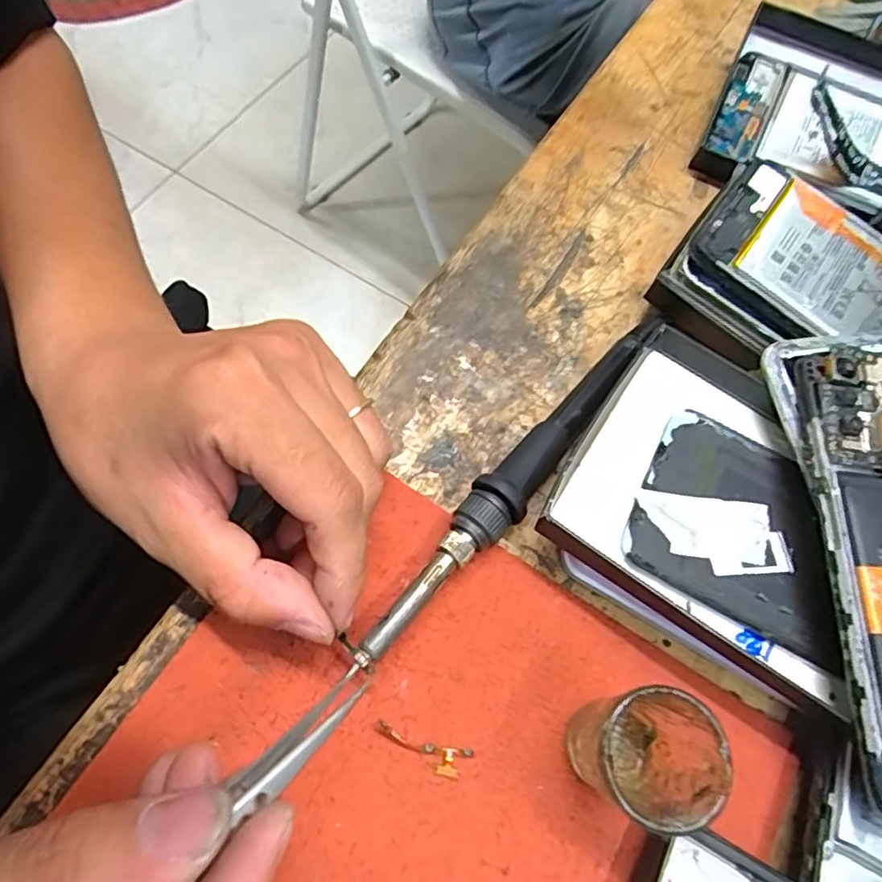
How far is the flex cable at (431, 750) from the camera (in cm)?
20.3
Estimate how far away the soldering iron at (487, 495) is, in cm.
23.5
